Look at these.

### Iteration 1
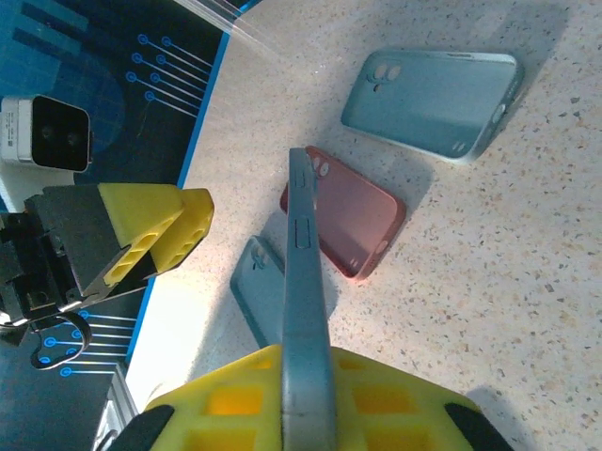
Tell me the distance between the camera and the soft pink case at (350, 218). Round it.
about 12 inches

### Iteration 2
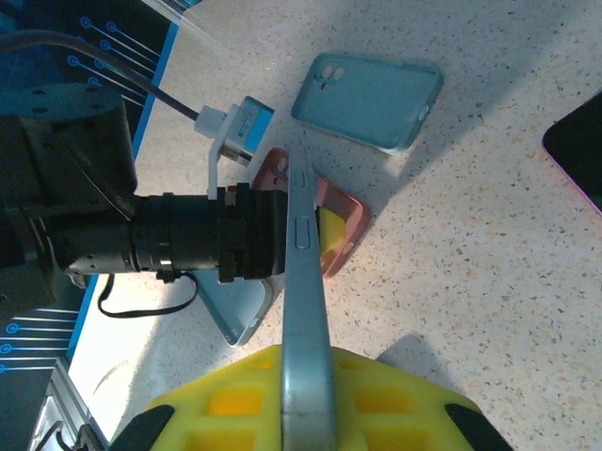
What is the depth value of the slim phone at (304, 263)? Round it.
about 4 inches
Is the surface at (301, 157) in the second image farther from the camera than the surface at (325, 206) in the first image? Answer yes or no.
no
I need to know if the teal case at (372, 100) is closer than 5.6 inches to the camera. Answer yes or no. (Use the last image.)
no
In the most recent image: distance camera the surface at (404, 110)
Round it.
about 12 inches
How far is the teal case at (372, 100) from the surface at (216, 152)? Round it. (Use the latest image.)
about 6 inches
